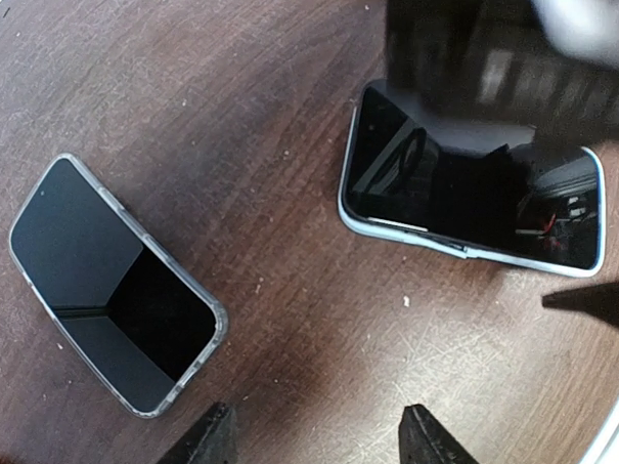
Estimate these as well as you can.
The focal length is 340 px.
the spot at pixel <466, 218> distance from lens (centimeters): 14.8
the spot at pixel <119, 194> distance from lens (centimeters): 17.4
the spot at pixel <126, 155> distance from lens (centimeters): 17.9
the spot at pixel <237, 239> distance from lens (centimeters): 16.5
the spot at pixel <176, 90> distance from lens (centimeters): 18.5
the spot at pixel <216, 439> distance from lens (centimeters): 7.5
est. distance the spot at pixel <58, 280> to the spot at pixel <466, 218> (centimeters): 21.5
